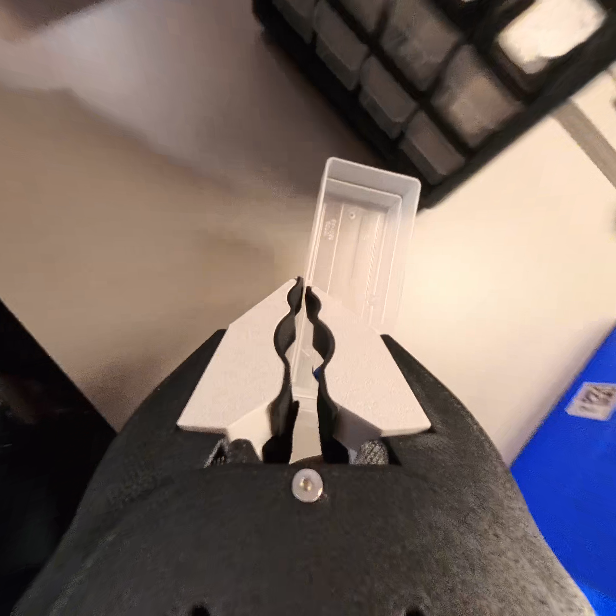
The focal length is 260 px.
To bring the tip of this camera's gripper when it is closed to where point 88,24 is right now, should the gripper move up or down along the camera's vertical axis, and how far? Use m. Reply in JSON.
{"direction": "up", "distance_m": 0.242}

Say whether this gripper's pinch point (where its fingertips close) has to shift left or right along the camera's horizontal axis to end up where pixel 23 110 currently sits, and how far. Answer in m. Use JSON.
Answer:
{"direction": "left", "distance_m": 0.234}

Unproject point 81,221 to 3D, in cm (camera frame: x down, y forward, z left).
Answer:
(-7.0, 21.0, 18.4)

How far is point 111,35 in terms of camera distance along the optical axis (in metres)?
0.236

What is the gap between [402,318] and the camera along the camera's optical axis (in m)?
0.246

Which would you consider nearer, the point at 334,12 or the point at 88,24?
the point at 334,12

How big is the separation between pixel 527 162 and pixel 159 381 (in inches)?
17.63

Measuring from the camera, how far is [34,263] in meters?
0.199

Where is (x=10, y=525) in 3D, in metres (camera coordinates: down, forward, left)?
(0.178, 0.212, 0.244)

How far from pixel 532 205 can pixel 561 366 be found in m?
0.180

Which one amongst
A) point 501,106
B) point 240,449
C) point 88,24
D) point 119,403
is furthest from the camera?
point 88,24

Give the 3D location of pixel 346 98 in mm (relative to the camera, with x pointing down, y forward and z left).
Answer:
(-201, 247, -36)

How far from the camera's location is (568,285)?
0.938 ft

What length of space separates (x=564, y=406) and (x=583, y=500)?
10.0 cm

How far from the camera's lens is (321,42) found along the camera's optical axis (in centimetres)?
23.3

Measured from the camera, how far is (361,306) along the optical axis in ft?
0.556

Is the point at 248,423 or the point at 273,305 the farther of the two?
the point at 273,305

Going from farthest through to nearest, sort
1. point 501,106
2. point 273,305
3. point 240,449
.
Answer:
point 501,106 > point 273,305 > point 240,449

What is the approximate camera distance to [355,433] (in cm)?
6.9

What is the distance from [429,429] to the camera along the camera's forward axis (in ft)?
0.215

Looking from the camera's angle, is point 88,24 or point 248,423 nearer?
point 248,423

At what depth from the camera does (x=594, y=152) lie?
0.323m

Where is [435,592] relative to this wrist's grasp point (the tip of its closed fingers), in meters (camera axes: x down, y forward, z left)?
(0.058, -0.114, -0.021)

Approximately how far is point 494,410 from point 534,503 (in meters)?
0.072

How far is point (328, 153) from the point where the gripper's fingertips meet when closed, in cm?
17.7

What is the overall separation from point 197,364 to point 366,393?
5.3cm

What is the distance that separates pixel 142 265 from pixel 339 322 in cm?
19.0
